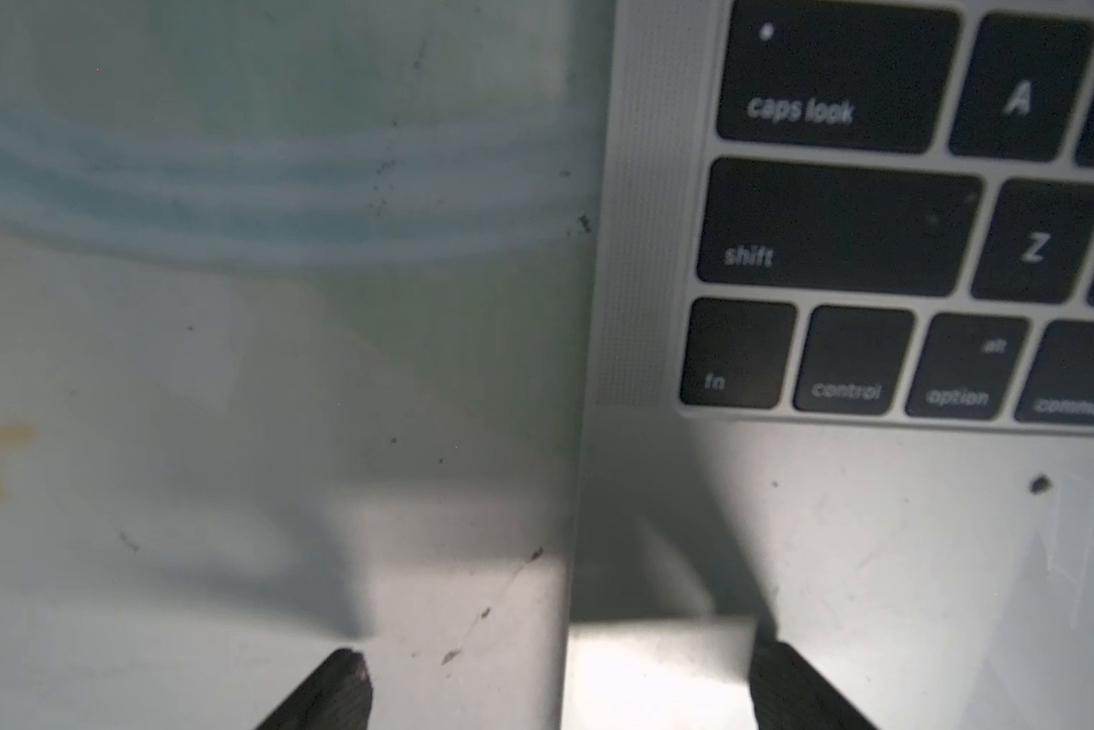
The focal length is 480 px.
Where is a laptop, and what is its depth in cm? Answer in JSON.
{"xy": [923, 457], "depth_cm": 8.2}
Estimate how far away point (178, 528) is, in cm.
9.3
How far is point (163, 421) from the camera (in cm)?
8.7
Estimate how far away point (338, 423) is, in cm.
8.7
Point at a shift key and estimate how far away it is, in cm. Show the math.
Pixel: (803, 226)
Edges: (704, 218), (968, 238)
Size in pixels = sqrt((968 - 704)^2 + (238 - 218)^2) = 265 px
Actual size: about 3.8 cm
Depth = focal length * actual size / size in pixels = 480 * 3.8 / 265 = 6.9 cm
